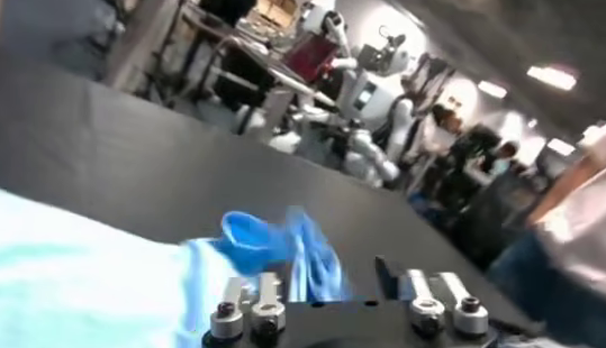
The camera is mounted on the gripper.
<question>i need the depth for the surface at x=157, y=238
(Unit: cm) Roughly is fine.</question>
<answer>31 centimeters</answer>
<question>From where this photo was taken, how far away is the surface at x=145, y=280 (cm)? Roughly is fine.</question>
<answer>27 centimeters</answer>
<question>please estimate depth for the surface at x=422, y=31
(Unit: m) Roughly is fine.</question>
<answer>6.41 meters</answer>
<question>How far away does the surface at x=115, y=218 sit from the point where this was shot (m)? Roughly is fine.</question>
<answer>0.31 meters</answer>
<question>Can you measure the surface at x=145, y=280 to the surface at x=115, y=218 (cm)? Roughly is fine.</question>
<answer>7 centimeters</answer>
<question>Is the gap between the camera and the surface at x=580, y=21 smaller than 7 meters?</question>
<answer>Yes</answer>
